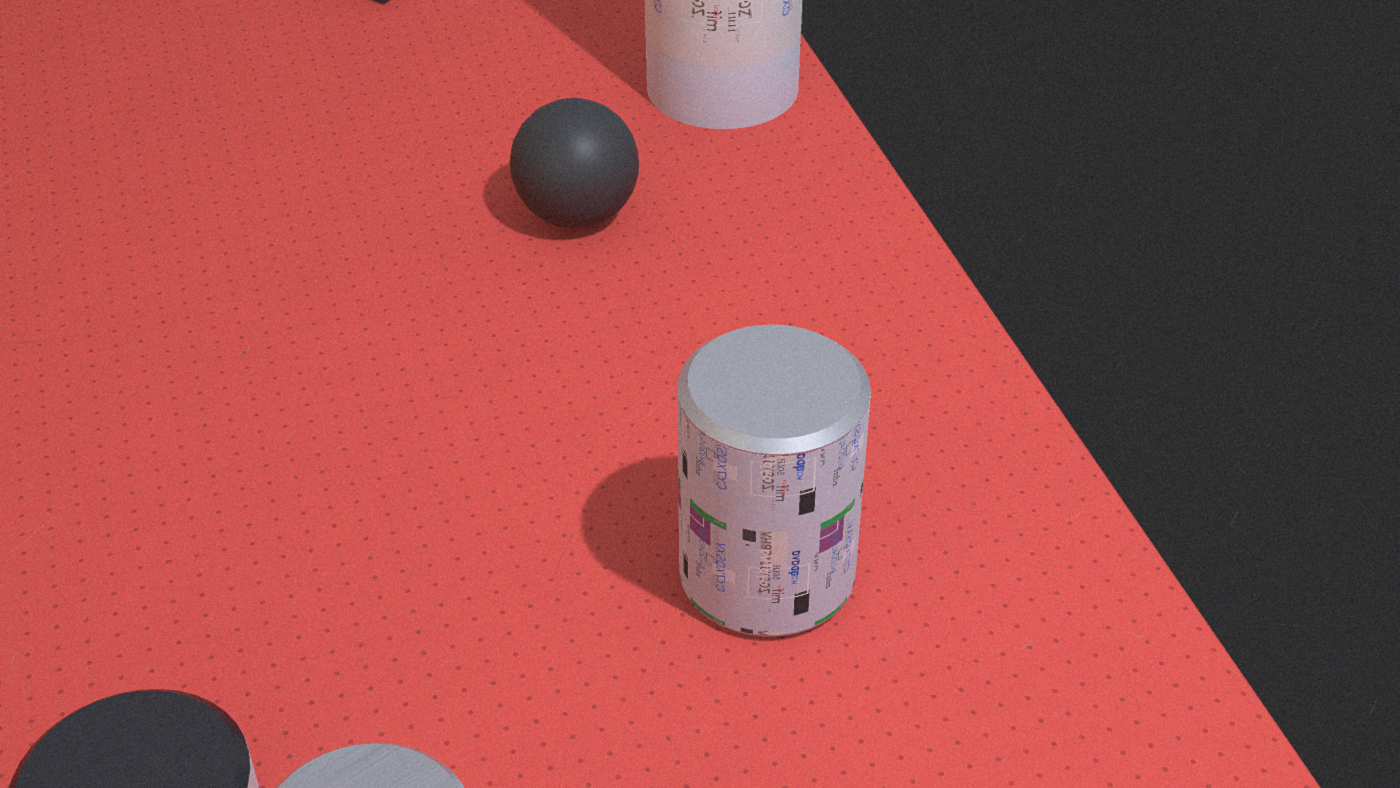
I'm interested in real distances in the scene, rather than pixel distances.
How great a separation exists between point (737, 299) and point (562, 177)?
10.6cm

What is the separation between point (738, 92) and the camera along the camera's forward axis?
99.8cm

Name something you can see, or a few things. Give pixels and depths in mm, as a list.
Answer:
- ball (574, 163): 896 mm

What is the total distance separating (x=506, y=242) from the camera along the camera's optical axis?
93.4 centimetres

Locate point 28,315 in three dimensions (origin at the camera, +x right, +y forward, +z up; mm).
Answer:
(-332, 889, 39)

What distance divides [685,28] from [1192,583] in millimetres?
1261

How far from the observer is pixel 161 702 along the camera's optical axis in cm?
66.5

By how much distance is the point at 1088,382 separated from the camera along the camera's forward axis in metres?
2.283

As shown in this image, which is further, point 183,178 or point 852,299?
point 183,178

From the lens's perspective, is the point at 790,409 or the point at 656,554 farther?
the point at 656,554

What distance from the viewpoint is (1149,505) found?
212.0cm

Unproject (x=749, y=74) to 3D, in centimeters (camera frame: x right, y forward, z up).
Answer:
(2.7, 99.2, 17.6)

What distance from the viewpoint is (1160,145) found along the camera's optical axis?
8.802 feet

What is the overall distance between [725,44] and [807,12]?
6.736 feet

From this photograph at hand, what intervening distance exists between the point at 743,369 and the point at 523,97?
0.401 m

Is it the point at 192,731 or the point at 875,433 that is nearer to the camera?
the point at 192,731

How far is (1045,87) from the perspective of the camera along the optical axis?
280.3 cm

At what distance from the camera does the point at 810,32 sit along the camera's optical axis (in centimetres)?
292.7
